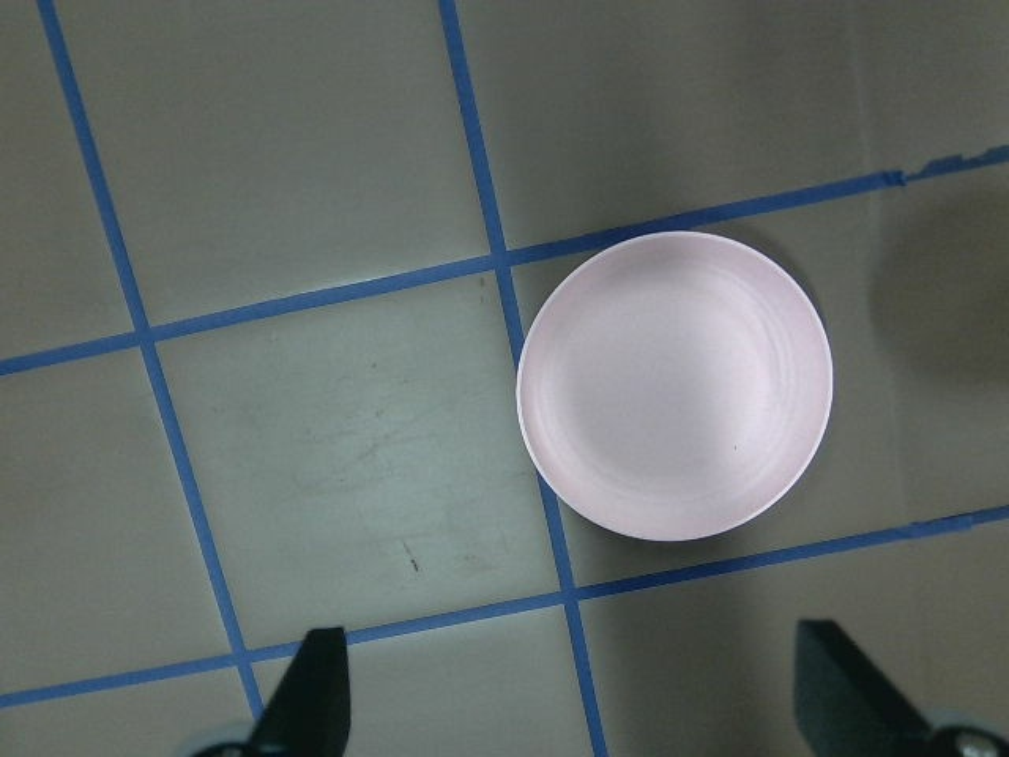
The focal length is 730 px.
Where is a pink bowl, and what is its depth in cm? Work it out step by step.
Pixel: (673, 393)
Opposite edges: (563, 498), (787, 274)
Size in pixels = √((787 − 563)² + (498 − 274)²) = 317 px
True size ≈ 19.9 cm
Distance from the camera = focal length × true size ÷ size in pixels = 730 × 19.9 ÷ 317 = 45.8 cm
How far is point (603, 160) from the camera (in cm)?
46.0
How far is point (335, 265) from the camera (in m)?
0.473
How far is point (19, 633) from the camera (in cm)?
52.4
